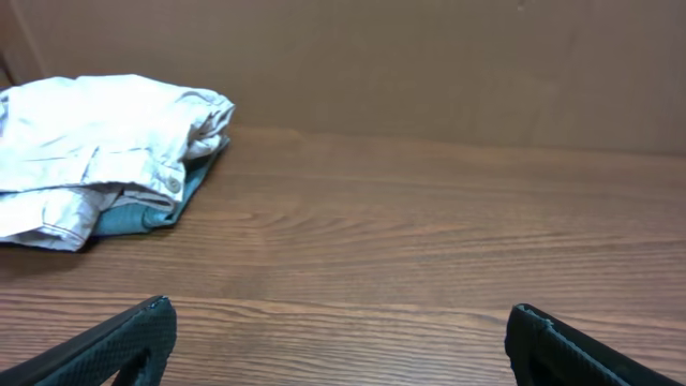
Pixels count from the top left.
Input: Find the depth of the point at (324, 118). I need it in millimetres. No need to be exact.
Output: 594mm
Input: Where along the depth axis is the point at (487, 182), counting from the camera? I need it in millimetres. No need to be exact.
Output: 498mm
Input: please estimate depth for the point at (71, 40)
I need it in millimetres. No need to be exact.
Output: 515mm
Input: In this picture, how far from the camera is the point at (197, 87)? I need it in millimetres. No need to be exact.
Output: 558mm
